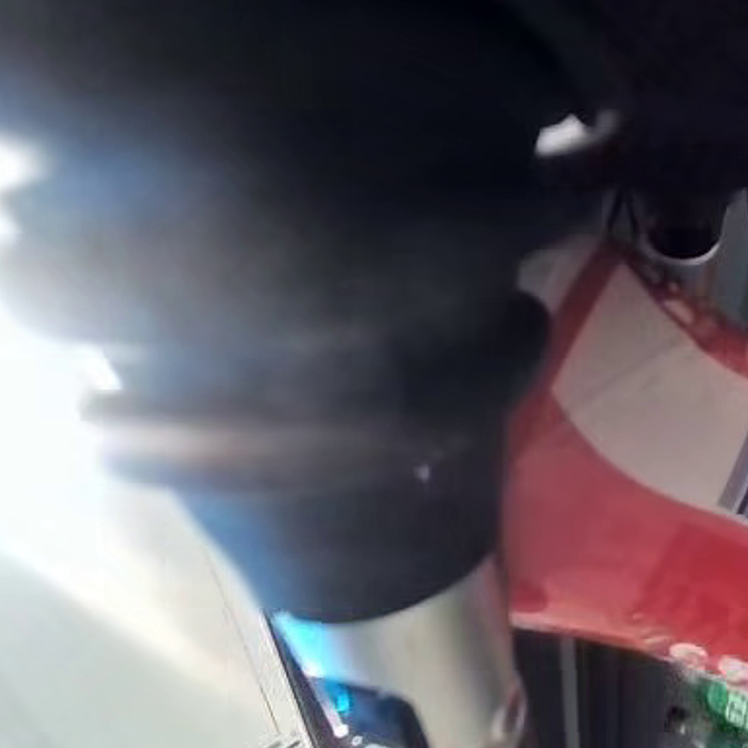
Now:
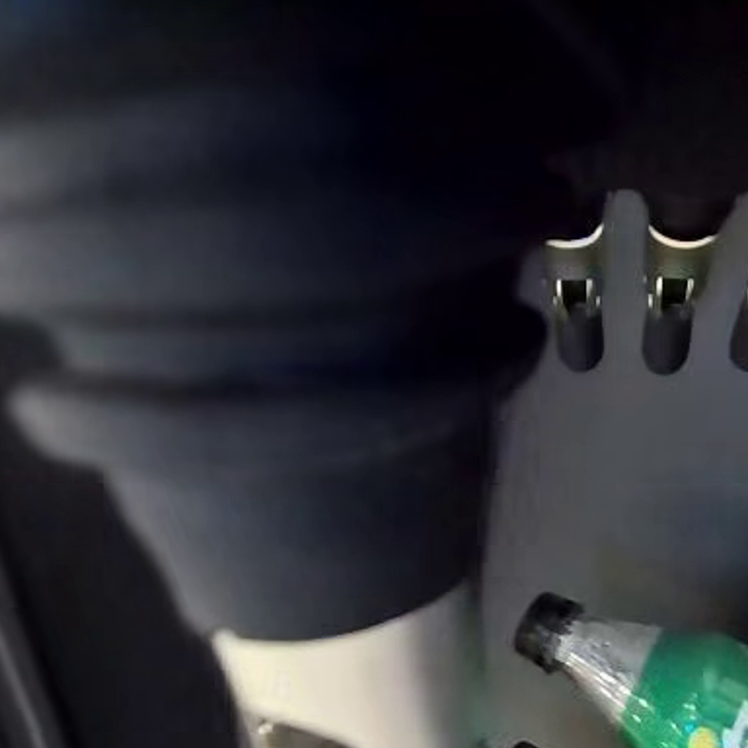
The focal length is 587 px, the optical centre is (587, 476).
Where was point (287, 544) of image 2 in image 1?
on the gripper
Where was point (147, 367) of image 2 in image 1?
on the gripper
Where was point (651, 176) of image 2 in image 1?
on the gripper
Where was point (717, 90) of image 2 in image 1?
on the gripper
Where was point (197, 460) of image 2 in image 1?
on the gripper
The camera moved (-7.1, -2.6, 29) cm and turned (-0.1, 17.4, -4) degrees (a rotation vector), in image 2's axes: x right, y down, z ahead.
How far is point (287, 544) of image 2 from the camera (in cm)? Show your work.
Match in image 1: it moves with the camera, so can't triangulate
Depth by eye ≈ 6.1 cm
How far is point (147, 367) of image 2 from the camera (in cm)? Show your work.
Match in image 1: it moves with the camera, so can't triangulate
Depth by eye ≈ 4.9 cm
